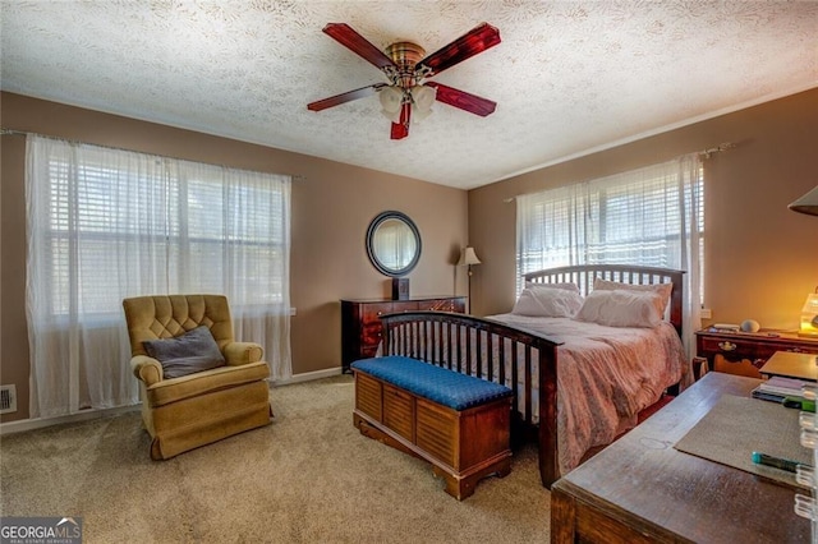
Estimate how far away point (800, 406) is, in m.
1.116
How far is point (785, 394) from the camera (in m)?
1.231
